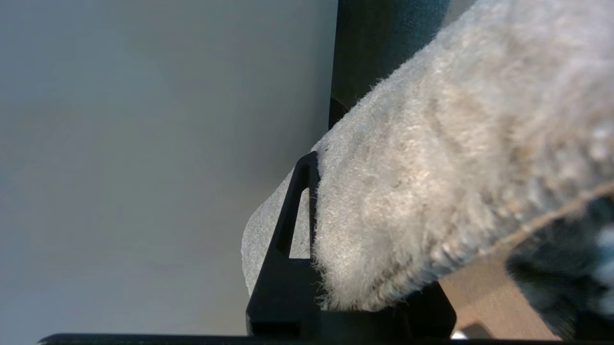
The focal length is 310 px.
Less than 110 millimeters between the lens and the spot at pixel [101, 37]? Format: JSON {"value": false}
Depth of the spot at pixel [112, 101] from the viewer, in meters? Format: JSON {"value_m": 0.167}
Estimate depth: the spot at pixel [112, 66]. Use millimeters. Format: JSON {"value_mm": 158}
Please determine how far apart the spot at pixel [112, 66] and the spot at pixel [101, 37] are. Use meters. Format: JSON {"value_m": 0.015}
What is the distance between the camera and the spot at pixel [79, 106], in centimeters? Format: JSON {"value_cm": 16.0}
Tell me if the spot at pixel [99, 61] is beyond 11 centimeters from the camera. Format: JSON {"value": true}
